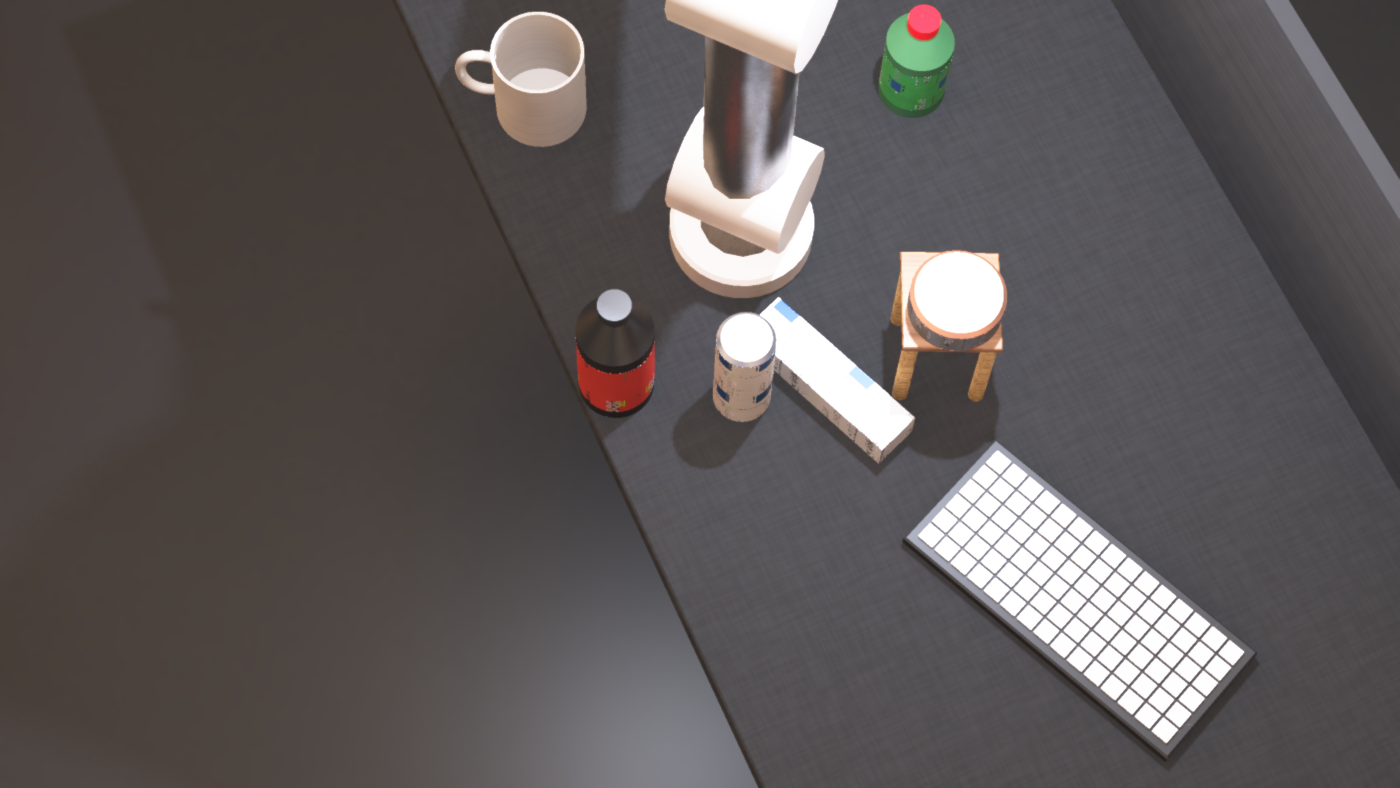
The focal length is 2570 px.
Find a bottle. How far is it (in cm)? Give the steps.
Location: (615, 354)
Edges: (577, 353), (654, 353)
Apparent size = 654 - 577 = 77 px
True size ≈ 6.7 cm
Distance = focal length × true size / apparent size = 2570 × 6.7 / 77 = 223.6 cm
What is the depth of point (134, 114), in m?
3.231
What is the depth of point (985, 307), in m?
2.228
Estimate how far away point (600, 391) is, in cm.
230.2
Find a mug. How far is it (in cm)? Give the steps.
Location: (534, 78)
Edges: (499, 29), (574, 133)
Apparent size = √((574 - 499)² + (133 - 29)²) = 128 px
True size ≈ 12.3 cm
Distance = focal length × true size / apparent size = 2570 × 12.3 / 128 = 247.0 cm
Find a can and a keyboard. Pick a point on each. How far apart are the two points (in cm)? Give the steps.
Can: pixel (956, 300), depth ≈ 223.0 cm
Keyboard: pixel (1080, 599), depth ≈ 227.6 cm
Offset across the image ≈ 28.7 cm
Depth offset = 227.6 - 223.0 = 4.6 cm
Total distance = √(offset across the image² + depth offset²) = √(28.7² + 4.6²) = 29.1 cm
